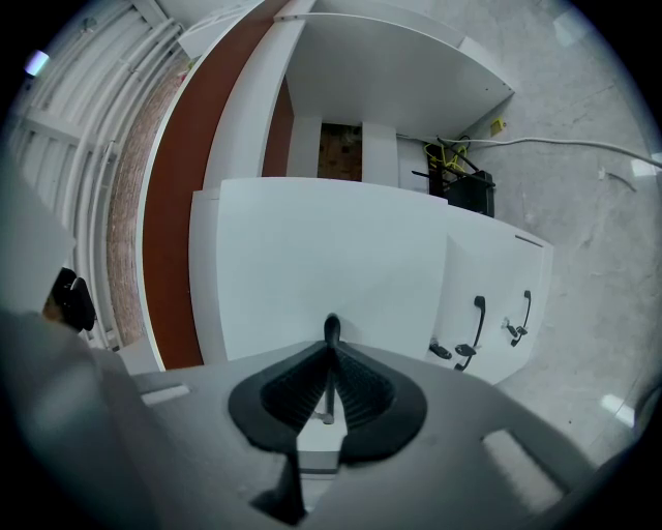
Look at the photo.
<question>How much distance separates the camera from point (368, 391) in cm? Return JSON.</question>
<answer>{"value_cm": 6.4}</answer>
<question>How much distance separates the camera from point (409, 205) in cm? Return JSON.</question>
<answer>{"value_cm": 12.1}</answer>
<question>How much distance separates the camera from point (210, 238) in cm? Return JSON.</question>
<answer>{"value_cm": 16.0}</answer>
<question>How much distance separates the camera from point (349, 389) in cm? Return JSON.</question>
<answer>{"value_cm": 7.9}</answer>
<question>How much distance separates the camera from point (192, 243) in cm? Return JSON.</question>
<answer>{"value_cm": 15.9}</answer>
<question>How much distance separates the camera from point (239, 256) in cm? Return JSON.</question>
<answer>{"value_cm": 11.5}</answer>
